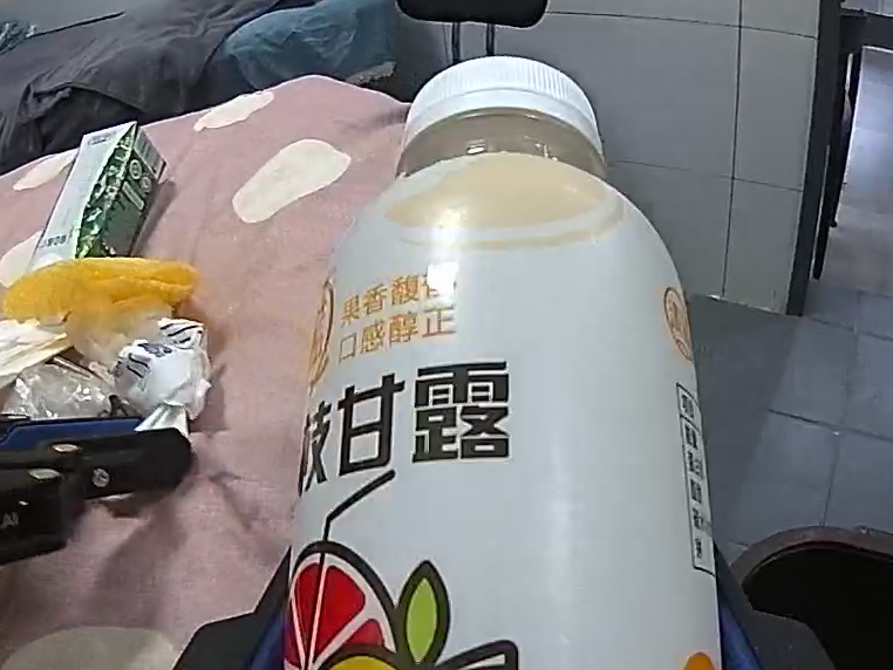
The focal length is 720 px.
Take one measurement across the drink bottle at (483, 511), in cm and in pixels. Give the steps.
Physical size ≈ 5.4 cm
Endpoints: (298, 508), (711, 516)
Size in the image = √((711 - 298)² + (516 - 508)²) = 413 px
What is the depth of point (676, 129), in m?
1.284
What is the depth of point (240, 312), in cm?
31.0
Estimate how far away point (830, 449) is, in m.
1.139
